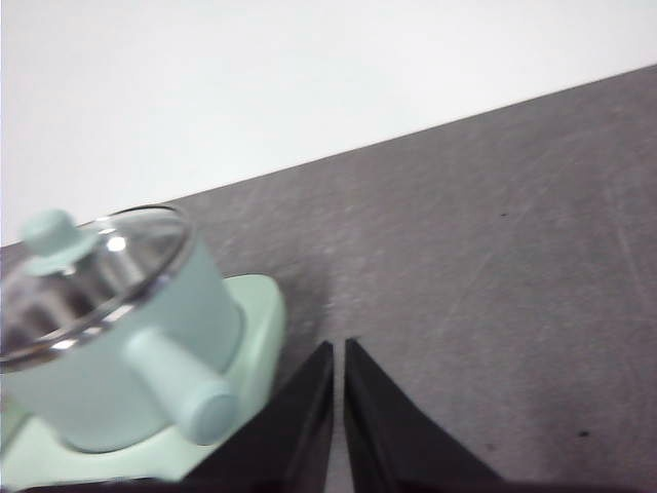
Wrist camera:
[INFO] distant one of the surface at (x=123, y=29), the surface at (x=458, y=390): surface at (x=123, y=29)
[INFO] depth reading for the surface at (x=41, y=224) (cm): 28
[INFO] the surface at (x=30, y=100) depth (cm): 75
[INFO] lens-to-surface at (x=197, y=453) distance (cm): 27
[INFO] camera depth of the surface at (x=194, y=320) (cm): 29
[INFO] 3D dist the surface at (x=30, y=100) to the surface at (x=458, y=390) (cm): 80
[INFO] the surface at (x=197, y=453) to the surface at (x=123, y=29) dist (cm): 64
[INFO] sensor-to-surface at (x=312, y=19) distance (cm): 64
